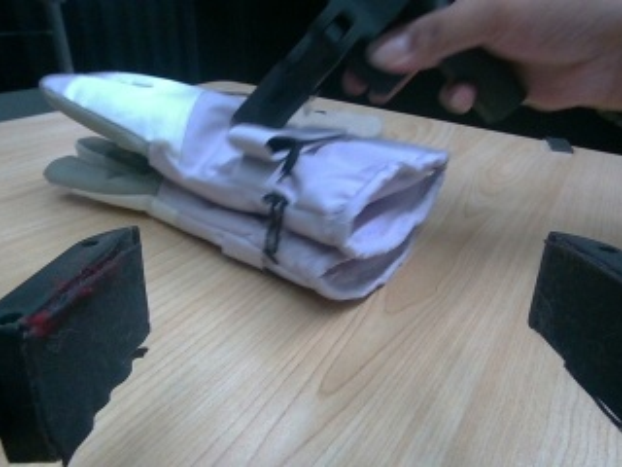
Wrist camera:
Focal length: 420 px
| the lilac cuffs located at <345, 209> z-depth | 18.6 centimetres |
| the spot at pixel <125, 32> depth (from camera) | 124.9 centimetres |
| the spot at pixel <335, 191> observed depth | 19.4 centimetres |
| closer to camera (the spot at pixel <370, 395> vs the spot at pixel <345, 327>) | the spot at pixel <370, 395> |
